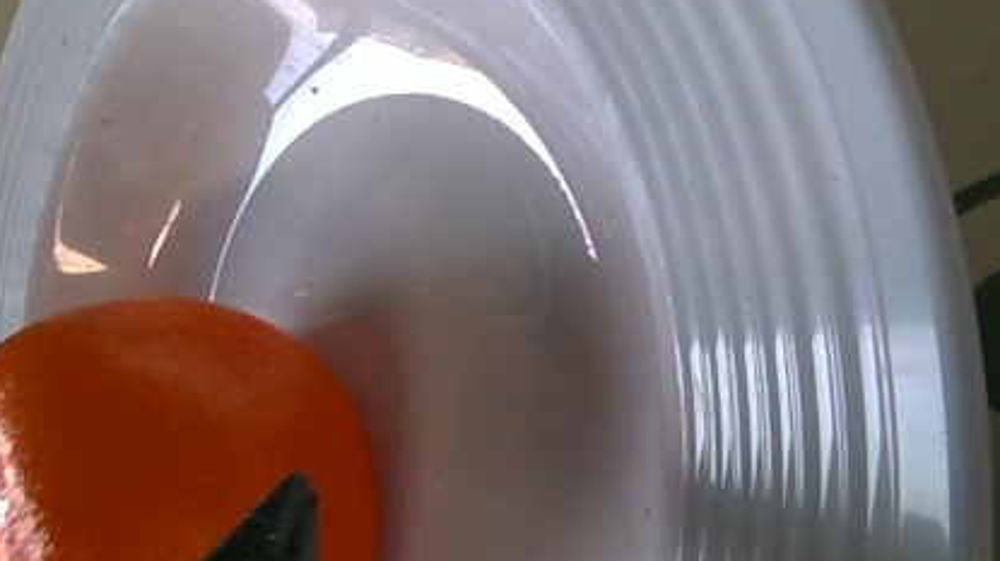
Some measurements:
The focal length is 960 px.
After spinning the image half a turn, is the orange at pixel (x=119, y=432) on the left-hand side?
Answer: no
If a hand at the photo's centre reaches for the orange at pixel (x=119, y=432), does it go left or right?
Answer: left
